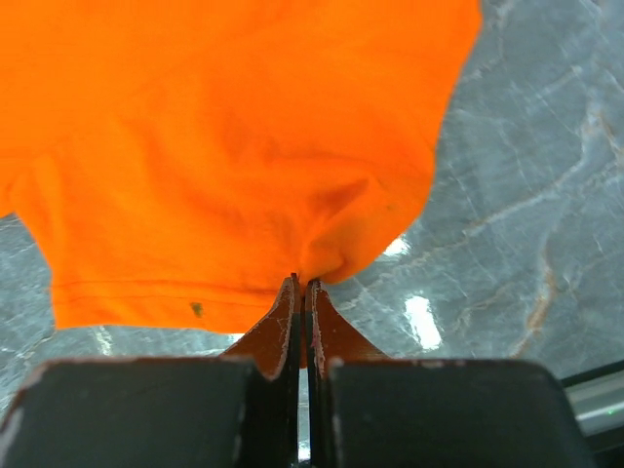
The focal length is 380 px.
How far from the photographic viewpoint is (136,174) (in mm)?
158

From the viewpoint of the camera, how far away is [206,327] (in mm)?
171

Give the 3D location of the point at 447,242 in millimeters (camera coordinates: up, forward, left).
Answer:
(-3, 169, -61)

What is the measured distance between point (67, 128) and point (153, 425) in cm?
16.9

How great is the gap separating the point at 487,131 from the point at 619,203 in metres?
0.067

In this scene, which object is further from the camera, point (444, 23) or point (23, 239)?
point (23, 239)

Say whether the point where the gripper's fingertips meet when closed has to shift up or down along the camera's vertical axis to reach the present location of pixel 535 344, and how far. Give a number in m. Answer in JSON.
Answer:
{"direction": "down", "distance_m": 0.031}

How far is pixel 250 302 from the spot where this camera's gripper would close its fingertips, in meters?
0.030

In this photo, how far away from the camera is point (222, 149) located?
15.6 centimetres

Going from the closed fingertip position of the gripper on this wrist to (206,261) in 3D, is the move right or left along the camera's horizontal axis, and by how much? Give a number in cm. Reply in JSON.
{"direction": "left", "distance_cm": 4.2}

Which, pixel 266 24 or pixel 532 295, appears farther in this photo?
pixel 532 295

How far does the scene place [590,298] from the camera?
6.77 inches

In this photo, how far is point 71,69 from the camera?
0.514ft

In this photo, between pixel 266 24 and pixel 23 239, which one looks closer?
pixel 266 24

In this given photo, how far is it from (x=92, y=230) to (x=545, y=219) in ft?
0.645

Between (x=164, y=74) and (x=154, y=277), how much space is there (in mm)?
85

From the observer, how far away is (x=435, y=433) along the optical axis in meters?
0.030

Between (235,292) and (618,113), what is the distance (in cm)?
17.7

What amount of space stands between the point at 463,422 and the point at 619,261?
0.187 meters

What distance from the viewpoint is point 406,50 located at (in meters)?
0.148

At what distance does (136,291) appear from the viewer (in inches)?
6.47

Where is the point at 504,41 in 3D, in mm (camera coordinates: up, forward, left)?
(79, 153, -79)

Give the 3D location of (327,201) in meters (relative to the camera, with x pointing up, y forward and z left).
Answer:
(0.014, 0.157, -0.007)

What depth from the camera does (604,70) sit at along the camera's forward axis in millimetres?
154

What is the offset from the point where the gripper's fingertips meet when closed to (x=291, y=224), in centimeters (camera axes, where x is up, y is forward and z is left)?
(2.5, 1.1, 0.6)
